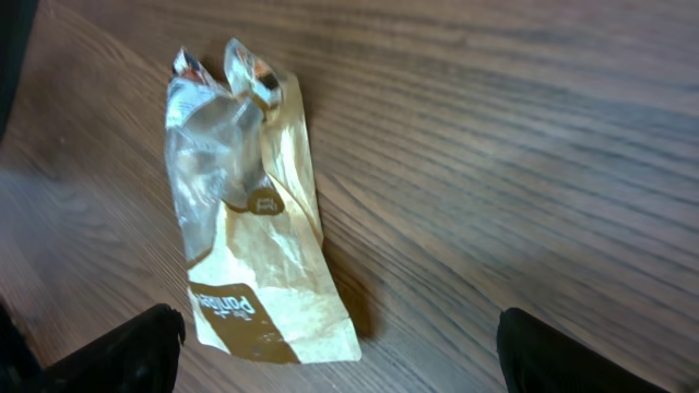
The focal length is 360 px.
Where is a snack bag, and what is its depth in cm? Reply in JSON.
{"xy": [270, 312], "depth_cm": 20.3}
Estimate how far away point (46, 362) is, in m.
0.391
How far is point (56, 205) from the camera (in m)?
0.385
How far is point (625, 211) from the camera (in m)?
0.157
